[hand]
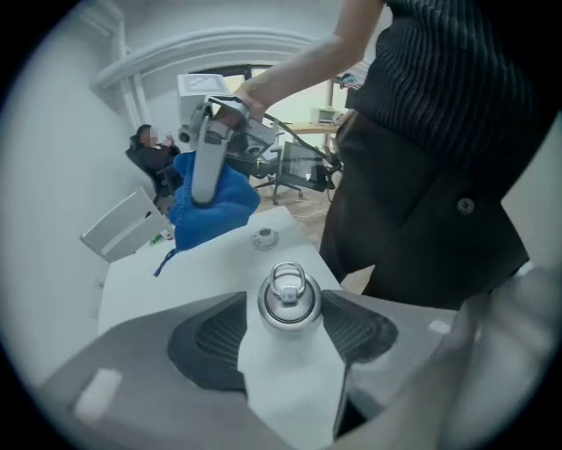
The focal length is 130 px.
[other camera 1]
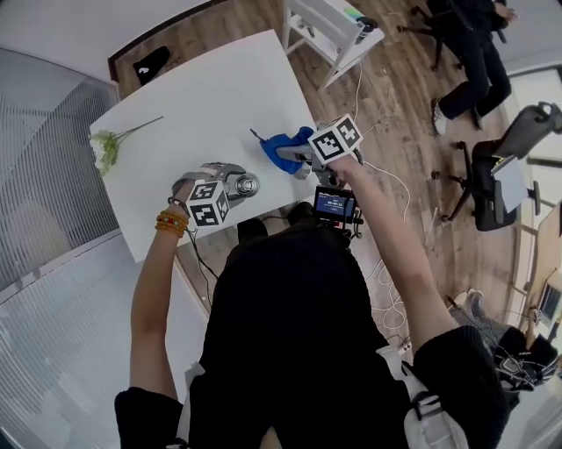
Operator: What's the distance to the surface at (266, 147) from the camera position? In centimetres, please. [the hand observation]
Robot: 17.8 cm
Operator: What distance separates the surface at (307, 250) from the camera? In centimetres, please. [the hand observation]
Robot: 28.6 cm
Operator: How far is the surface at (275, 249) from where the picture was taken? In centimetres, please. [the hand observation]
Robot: 28.5 cm
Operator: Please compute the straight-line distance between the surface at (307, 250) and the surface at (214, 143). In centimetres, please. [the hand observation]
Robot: 25.3 cm
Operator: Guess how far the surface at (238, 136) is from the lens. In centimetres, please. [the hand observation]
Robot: 16.0 cm
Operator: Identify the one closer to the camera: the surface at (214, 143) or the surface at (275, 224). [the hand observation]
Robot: The surface at (214, 143)
